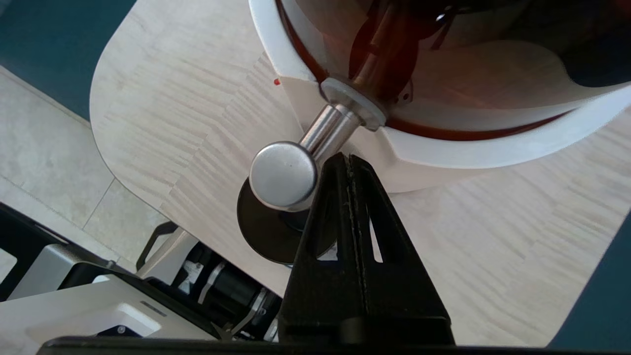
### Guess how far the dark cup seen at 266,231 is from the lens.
Maybe 218 mm.

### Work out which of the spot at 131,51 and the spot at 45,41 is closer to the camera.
I'd say the spot at 131,51.

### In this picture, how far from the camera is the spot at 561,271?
About 324 mm from the camera.

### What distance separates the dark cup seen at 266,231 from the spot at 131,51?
340 mm or so.

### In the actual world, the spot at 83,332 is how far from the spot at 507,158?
415 mm or so.

